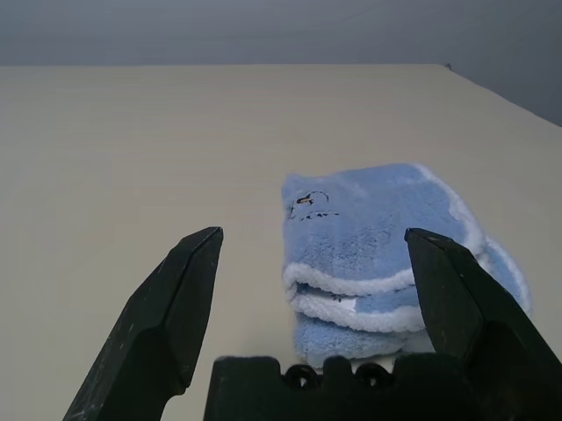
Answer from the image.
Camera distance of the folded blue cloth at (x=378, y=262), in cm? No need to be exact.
~18 cm
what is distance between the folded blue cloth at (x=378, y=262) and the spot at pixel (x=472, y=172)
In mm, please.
~262 mm
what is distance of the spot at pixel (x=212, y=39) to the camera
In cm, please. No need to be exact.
~79 cm
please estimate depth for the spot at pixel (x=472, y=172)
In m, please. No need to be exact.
~0.37 m
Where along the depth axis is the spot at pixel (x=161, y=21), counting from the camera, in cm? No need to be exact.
~77 cm
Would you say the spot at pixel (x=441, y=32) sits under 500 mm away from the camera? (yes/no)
No
